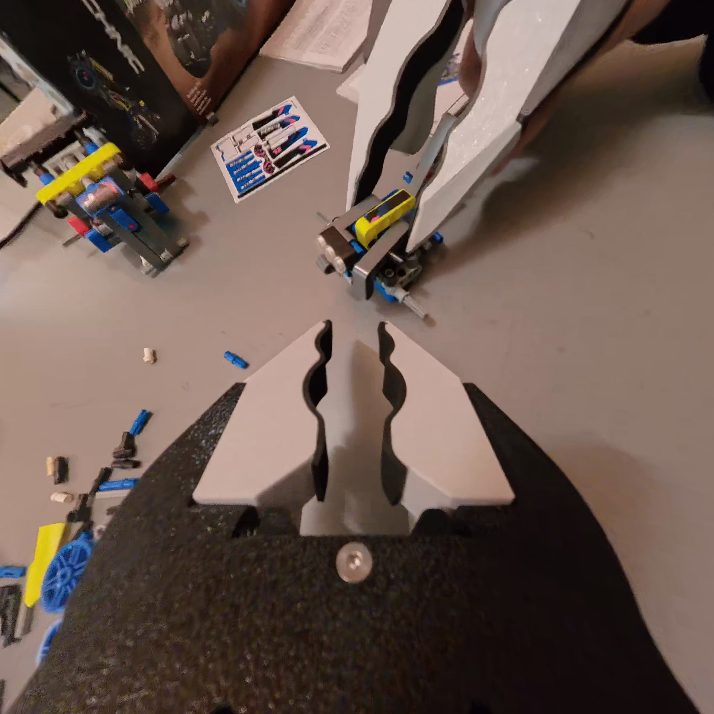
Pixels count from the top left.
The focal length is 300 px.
Q: depth from camera for pixel (270, 283)
A: approx. 20 cm
Q: Distance, pixel (437, 319) to pixel (504, 643)?
A: approx. 14 cm
Q: depth from camera for pixel (578, 279)
A: approx. 16 cm
Q: Under 22 cm from the camera, pixel (354, 141)? Yes or no?
A: yes
Q: Find the distance between pixel (640, 484) and the camera.
A: approx. 13 cm
Q: What's the straight distance from pixel (640, 484) over to pixel (436, 54)?
A: approx. 21 cm
